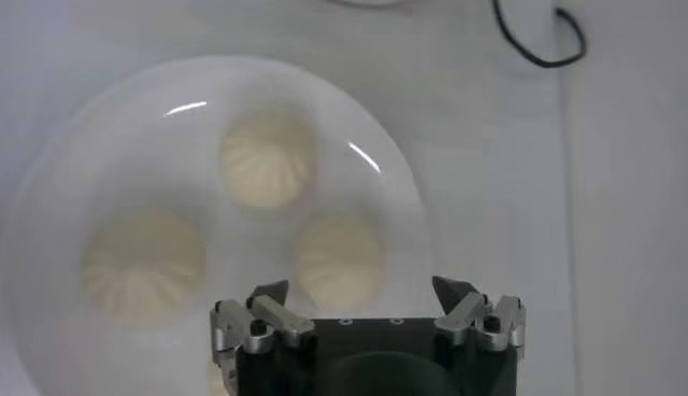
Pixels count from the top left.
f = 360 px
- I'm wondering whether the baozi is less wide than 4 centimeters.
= No
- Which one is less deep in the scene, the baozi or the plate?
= plate
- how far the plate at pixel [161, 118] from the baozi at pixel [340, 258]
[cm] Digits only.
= 19.2
